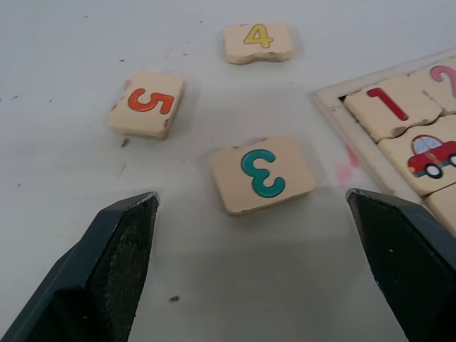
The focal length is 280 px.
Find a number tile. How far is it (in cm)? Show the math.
Position in the image: (251, 43)
Opposite edges: (225, 45), (291, 40)
Size in the image = √((291 - 225)² + (45 - 40)²) = 66 px
True size ≈ 3.5 cm
Depth = focal length × true size / size in the image = 280 × 3.5 / 66 = 14.8 cm
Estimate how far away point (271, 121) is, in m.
0.127
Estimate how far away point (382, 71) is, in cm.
14.0
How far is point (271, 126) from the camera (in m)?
0.126
